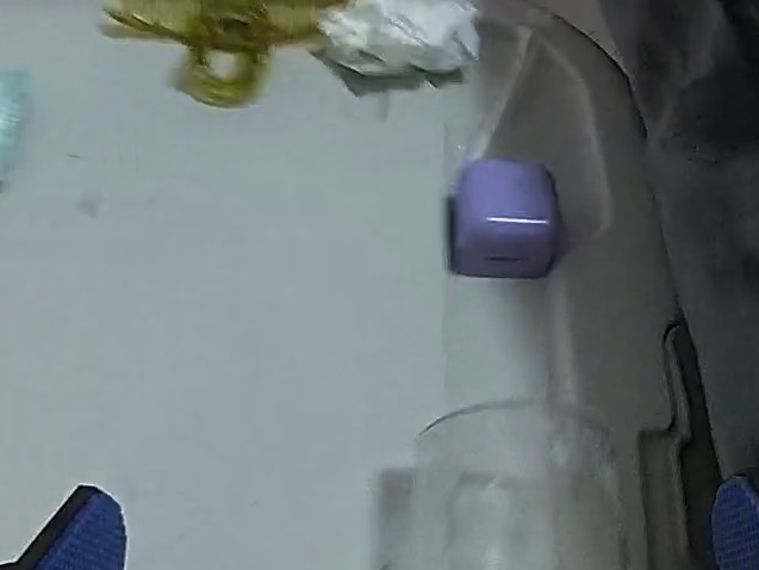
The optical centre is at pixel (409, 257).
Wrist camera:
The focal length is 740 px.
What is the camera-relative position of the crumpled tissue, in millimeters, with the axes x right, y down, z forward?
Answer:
(-7, -89, 248)
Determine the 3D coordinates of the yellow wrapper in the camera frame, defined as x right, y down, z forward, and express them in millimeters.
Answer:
(-73, -99, 253)
